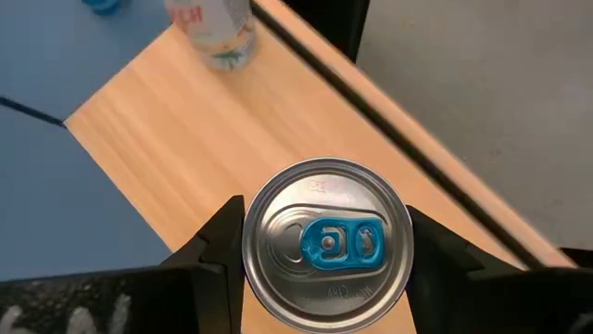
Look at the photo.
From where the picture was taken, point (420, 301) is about 8cm away.
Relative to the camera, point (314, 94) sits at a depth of 26cm.
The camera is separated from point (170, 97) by 27cm.
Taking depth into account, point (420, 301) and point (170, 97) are 26cm apart.
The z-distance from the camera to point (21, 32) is 34cm.
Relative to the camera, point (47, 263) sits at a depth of 30cm.
